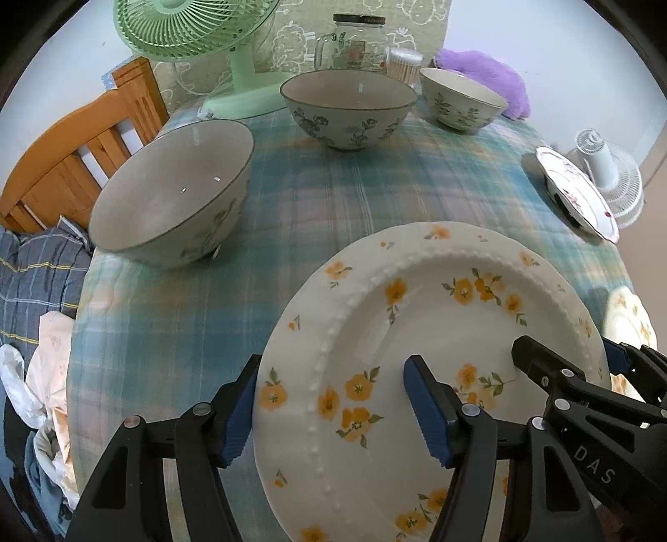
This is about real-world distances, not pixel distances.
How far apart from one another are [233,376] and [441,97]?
34.3 cm

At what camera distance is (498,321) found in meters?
0.128

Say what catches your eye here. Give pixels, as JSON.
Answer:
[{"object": "wooden chair", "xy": [75, 154]}, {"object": "green fan", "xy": [200, 29]}, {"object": "glass jar", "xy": [358, 42]}]

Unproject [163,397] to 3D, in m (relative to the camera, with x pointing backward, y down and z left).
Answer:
(-0.130, 0.070, 0.113)

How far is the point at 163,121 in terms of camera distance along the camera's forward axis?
338 millimetres

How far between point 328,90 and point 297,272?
202 millimetres

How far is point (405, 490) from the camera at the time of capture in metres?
0.088

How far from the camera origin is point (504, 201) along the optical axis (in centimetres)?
21.5

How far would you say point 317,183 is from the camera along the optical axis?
20.9 centimetres

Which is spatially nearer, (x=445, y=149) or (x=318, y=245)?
(x=318, y=245)

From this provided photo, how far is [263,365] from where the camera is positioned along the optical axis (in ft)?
0.314

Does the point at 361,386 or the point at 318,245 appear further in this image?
the point at 318,245

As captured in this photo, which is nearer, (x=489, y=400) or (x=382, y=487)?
(x=382, y=487)

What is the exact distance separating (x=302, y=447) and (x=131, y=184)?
204 millimetres

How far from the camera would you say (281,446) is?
0.264 feet

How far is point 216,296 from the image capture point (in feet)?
0.529

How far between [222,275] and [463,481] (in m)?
0.176

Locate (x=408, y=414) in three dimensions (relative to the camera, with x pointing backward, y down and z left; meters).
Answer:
(-0.108, 0.059, -0.034)
